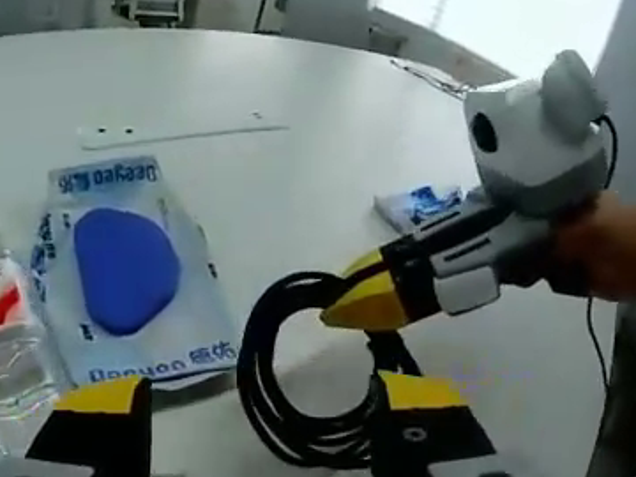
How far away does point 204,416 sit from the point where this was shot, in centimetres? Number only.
19

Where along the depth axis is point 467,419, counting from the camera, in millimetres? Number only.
86

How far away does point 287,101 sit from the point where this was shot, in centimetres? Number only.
61

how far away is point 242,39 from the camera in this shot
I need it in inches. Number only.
36

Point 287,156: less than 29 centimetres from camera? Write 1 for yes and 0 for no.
0

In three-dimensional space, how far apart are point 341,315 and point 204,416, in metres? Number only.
0.10

